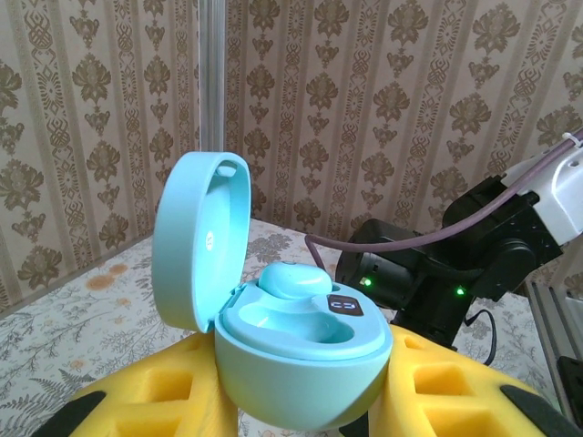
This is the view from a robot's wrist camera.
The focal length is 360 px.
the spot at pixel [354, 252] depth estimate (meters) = 0.316
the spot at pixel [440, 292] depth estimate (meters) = 0.317
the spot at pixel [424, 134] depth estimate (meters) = 0.667
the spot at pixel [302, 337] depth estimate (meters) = 0.083
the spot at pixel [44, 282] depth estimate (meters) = 0.562
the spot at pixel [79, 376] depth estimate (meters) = 0.410
